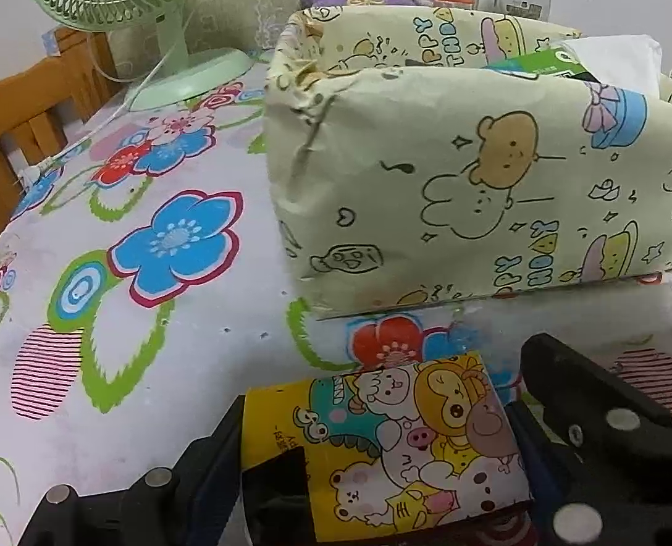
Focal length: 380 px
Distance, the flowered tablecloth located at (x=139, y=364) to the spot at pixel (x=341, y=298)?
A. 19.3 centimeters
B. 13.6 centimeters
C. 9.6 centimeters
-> C.
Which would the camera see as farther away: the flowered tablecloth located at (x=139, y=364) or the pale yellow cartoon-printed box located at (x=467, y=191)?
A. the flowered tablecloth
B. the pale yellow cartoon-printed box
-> A.
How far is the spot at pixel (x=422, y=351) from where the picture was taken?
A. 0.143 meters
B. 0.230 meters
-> A.
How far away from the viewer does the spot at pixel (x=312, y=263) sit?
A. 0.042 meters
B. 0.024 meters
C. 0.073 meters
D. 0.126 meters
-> D.
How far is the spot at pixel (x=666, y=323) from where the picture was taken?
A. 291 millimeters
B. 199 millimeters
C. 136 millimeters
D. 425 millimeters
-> C.
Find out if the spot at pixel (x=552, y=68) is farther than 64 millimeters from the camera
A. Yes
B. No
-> A.
